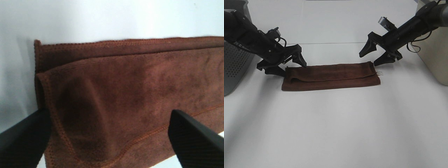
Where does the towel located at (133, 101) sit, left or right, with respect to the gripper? Right.
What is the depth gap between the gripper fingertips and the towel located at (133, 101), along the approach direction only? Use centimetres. Around 4.8 centimetres.
